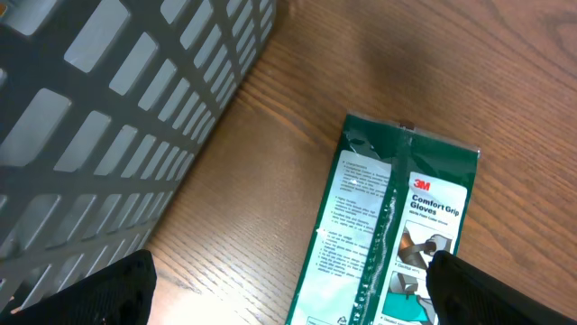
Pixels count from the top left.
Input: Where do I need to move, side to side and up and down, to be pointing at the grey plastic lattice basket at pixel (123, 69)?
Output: 68 mm left, 54 mm up
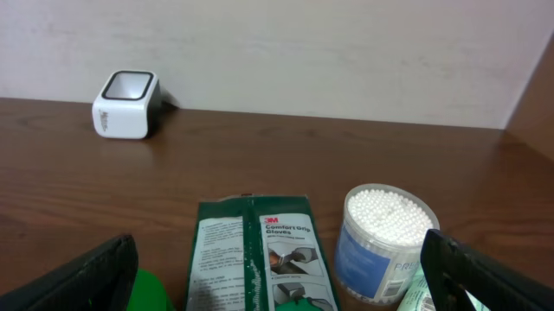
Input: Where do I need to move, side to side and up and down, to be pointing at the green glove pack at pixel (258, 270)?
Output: 16 mm left, 135 mm down
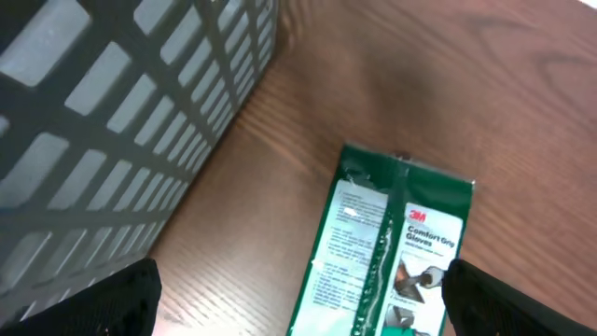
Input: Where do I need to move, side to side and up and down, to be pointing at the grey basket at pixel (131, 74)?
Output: 63 mm left, 54 mm up
